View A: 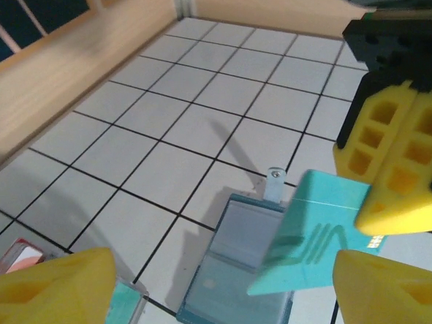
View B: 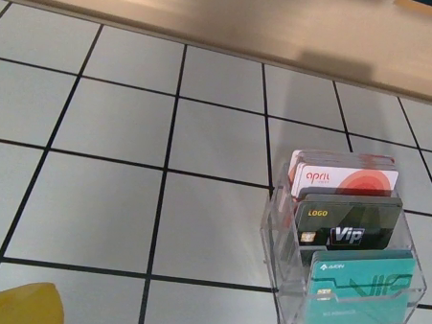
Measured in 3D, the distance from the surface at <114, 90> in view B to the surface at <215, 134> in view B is 11 centimetres.
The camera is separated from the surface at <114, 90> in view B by 39 centimetres.
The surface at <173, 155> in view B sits 35 centimetres from the camera.
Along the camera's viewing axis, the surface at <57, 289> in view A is 7 centimetres out.
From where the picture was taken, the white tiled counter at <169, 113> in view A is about 50 centimetres away.
